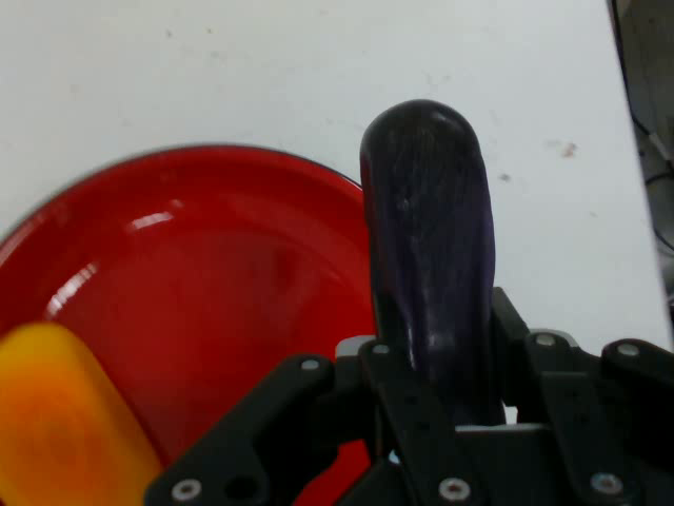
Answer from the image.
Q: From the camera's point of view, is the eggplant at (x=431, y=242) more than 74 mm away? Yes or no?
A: Yes.
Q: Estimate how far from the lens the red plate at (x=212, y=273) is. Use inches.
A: Around 12.9 in.
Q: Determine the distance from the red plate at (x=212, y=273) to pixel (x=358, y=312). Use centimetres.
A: Around 7.8 cm.
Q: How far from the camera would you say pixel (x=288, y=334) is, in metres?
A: Around 0.320 m.
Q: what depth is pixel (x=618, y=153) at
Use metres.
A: Around 0.387 m.
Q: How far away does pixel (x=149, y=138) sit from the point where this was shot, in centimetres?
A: Around 35.9 cm.
